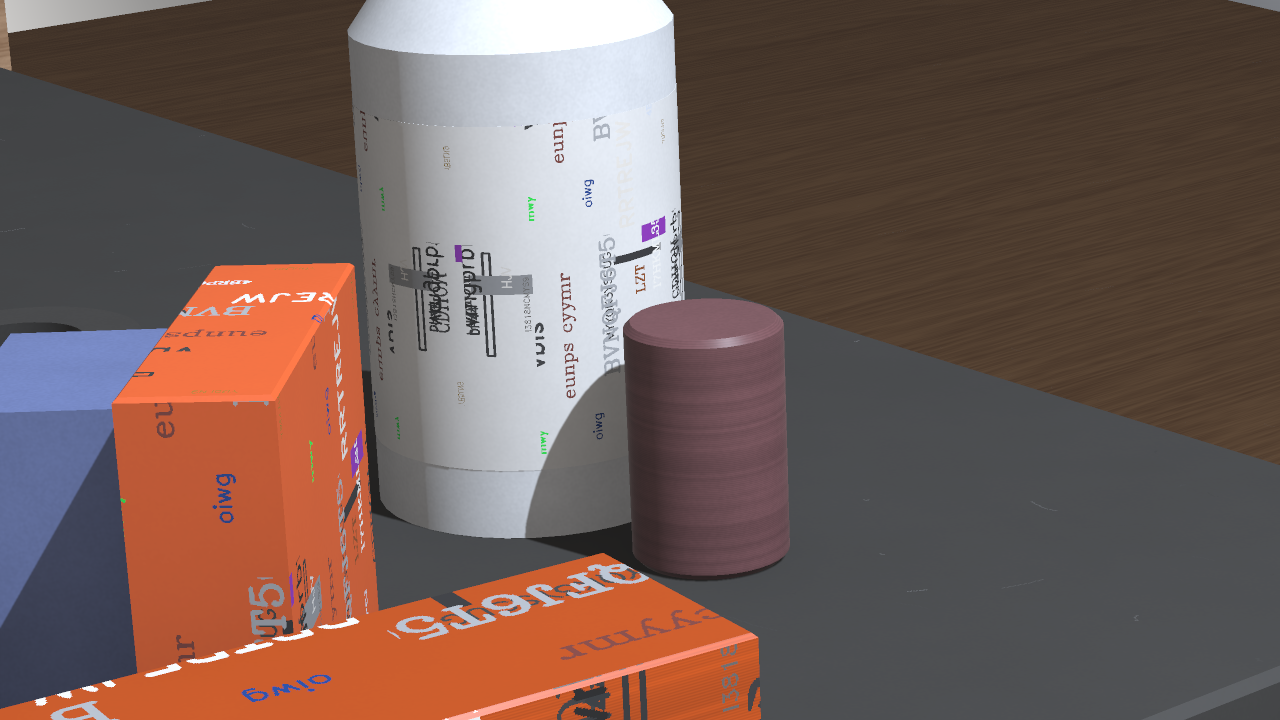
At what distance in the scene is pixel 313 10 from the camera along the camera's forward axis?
559.6 centimetres

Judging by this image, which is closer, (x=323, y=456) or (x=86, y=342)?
(x=323, y=456)

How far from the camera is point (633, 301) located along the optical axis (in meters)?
0.633

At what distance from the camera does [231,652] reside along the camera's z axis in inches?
18.96

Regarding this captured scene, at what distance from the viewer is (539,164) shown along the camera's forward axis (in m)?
0.615

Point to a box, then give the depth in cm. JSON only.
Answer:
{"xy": [247, 465], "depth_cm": 49.2}

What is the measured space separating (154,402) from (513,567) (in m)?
0.147

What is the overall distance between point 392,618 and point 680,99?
13.986 ft

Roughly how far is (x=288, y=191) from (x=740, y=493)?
1.208 feet

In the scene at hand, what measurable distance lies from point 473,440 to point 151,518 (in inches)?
5.72

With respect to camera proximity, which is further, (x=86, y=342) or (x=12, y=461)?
(x=86, y=342)

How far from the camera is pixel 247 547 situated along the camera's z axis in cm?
49.6

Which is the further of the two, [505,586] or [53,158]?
[53,158]

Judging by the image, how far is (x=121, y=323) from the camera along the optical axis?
738 mm

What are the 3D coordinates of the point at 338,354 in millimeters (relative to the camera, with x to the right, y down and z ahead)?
(-54, -1, 547)

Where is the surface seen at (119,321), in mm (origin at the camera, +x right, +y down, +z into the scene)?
(-127, -9, 740)

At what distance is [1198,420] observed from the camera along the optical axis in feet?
10.298

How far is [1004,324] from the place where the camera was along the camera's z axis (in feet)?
11.471
